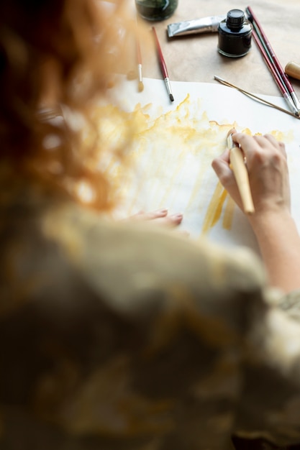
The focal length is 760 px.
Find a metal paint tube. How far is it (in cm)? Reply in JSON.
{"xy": [196, 26], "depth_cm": 132.8}
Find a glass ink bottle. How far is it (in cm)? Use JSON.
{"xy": [234, 34], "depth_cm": 126.0}
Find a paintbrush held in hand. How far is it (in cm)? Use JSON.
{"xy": [240, 173], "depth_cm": 106.8}
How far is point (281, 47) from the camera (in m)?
1.286
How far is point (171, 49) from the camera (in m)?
1.314
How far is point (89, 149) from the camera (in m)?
0.768
